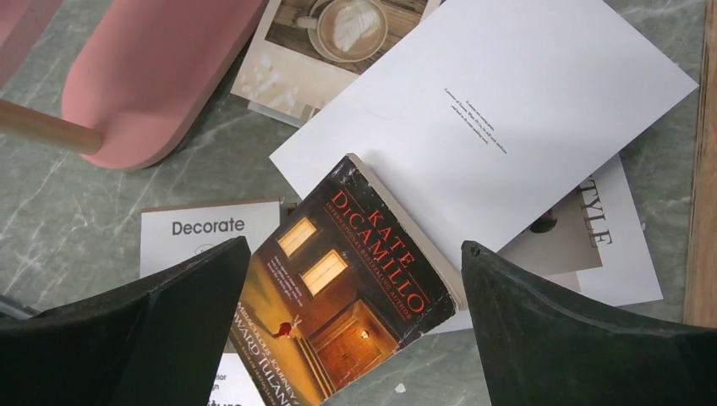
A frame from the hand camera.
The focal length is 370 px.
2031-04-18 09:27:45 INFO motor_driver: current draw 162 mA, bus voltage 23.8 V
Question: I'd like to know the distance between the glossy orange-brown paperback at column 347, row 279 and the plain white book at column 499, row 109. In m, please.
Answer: 0.171 metres.

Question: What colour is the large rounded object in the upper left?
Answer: Pink

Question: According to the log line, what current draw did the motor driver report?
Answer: The motor driver reported a current draw of 162 mA.

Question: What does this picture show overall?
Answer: Two dark gripper fingers are positioned around a paperback novel lying on a pile of printed papers or booklets on a grey marbled surface.

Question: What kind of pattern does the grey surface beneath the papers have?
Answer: It has a marbled pattern with pale veins running through it.

